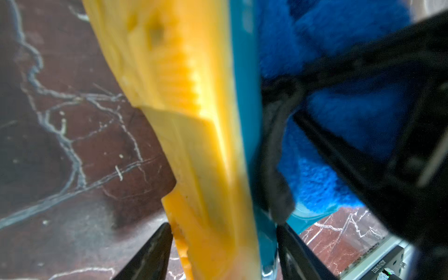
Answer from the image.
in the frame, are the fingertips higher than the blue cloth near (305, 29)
No.
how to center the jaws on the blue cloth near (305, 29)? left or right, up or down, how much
Roughly 3.4 cm right and 9.7 cm up.
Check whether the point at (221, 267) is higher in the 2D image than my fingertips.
No.
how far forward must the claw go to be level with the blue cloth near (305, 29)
Approximately 1.4 cm.
